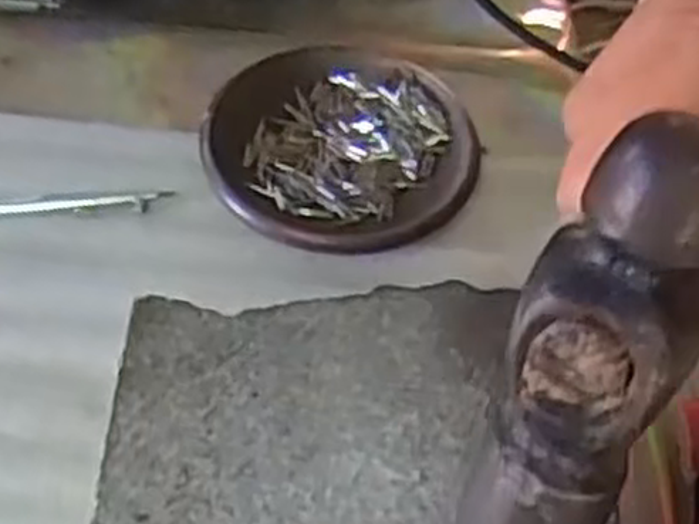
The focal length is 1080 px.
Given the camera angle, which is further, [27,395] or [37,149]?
[37,149]

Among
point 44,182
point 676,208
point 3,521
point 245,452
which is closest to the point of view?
point 676,208

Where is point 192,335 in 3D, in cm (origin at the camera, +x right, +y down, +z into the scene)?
(-5.0, 2.3, 34.7)

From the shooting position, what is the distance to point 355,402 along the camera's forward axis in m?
0.339

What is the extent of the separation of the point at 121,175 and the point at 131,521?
0.184 metres

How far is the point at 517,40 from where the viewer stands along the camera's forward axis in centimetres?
51.8

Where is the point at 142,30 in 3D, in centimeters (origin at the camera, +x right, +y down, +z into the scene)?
(-10.1, -11.3, 51.9)

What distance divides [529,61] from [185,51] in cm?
16.6

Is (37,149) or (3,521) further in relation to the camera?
(37,149)

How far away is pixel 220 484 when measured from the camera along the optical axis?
12.56 inches

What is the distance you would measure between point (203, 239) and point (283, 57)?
0.102m

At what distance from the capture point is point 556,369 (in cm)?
12.8

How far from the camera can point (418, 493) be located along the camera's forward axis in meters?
0.323

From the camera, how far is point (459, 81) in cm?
50.9

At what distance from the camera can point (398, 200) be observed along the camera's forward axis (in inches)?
17.62

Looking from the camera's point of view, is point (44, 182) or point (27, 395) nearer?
point (27, 395)

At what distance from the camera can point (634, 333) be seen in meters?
0.123

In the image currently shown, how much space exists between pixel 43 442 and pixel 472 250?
0.179 meters

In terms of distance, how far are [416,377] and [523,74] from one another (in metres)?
0.219

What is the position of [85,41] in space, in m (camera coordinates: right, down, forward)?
(-0.125, -0.105, 0.505)

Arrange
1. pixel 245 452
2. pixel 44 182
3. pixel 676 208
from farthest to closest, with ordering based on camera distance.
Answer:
pixel 44 182, pixel 245 452, pixel 676 208

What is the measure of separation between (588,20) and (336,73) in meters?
0.955

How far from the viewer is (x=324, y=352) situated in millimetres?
347
